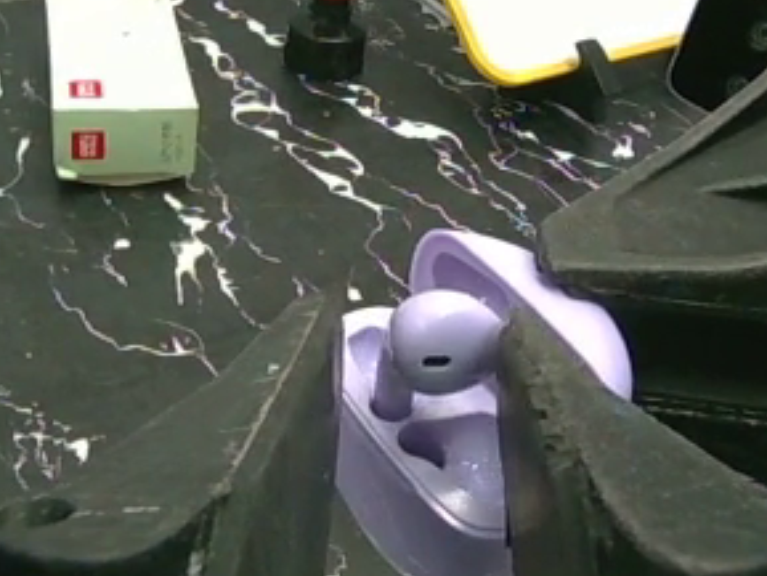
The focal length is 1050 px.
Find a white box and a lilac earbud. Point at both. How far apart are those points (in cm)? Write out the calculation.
White box: pixel (123, 104), depth ≈ 40.2 cm
Lilac earbud: pixel (441, 335), depth ≈ 14.3 cm
Difference in the image plane ≈ 13.1 cm
Depth difference = 40.2 - 14.3 = 25.9 cm
Distance = √(difference in the image plane² + depth difference²) = √(13.1² + 25.9²) = 29.0 cm
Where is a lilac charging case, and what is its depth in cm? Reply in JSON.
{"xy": [420, 476], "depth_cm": 15.1}
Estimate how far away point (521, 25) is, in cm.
50.8
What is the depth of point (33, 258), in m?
0.38
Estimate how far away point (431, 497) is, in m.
0.15
